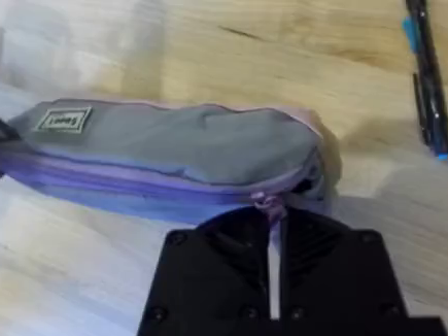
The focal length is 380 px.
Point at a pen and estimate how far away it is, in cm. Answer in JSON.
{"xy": [426, 76], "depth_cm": 23.7}
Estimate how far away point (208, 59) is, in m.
0.280
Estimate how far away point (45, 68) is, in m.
0.317
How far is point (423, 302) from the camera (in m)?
0.252
